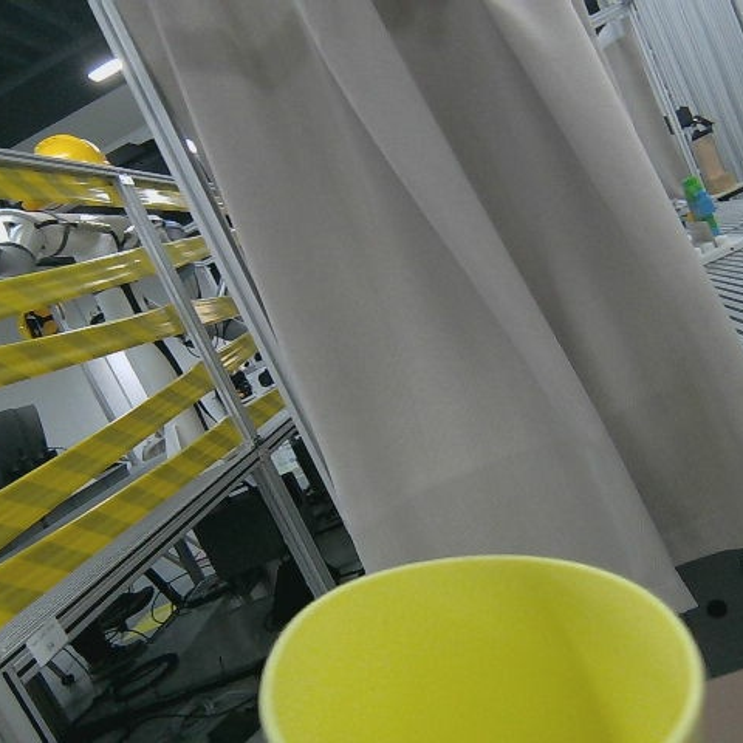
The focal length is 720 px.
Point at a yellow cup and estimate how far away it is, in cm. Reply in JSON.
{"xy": [505, 649], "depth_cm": 15.4}
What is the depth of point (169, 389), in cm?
191.1
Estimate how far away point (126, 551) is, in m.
1.428
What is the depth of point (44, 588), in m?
1.247
